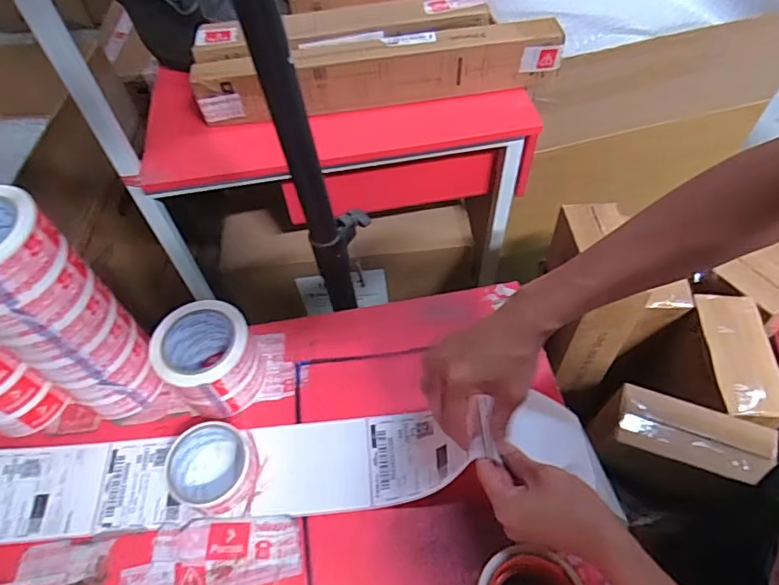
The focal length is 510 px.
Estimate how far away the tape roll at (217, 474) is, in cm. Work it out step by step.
Edges: (212, 422), (212, 516)
Real size: about 10.3 cm
Size in pixels = 516 - 422 = 94 px
Distance = focal length * real size / size in pixels = 510 * 10.3 / 94 = 55.9 cm
